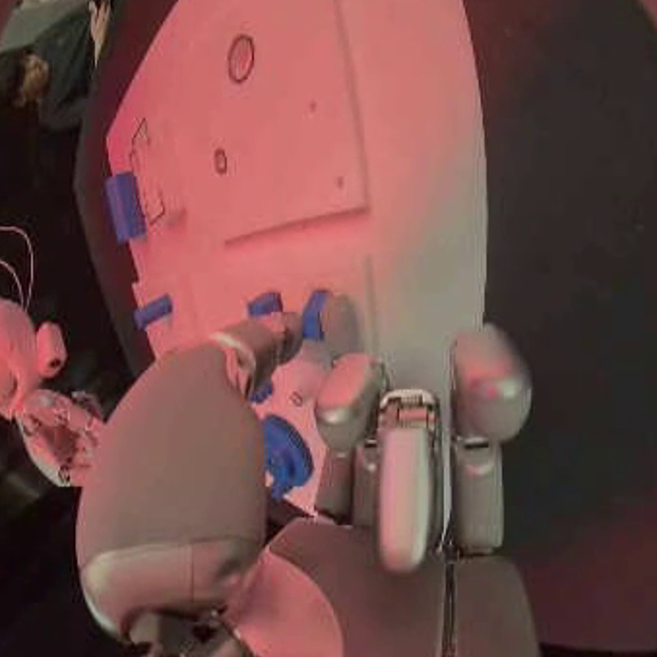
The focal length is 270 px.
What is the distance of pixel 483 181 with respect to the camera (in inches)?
3.47

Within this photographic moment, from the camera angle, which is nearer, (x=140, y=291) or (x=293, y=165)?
(x=293, y=165)

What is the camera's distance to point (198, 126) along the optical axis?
149 millimetres

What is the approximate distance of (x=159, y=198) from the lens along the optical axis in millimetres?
173

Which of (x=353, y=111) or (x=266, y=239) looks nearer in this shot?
(x=353, y=111)

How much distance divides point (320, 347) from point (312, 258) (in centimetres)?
4.1

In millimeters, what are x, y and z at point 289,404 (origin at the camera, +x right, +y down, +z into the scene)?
(-29, 45, 191)

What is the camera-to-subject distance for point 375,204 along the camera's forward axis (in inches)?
4.46

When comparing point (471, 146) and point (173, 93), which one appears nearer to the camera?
point (471, 146)

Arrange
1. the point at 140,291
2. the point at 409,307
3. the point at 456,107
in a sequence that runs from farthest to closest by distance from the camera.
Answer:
the point at 140,291 > the point at 409,307 > the point at 456,107

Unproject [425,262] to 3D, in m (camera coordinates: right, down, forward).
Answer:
(0.042, -0.023, 0.111)

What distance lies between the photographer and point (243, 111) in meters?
0.128

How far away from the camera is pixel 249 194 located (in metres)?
0.145

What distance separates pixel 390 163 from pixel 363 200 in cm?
1.8

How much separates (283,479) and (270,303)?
0.122m

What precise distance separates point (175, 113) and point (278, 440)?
219mm

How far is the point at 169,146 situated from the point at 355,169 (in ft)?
0.522

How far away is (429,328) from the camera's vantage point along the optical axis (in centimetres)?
11.9

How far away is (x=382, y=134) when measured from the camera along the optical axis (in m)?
0.101

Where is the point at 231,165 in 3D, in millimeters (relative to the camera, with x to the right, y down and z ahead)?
(-57, -81, 146)

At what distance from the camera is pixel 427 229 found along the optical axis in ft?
0.347

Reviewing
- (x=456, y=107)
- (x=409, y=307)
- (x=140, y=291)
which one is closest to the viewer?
(x=456, y=107)

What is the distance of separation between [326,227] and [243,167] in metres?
0.061
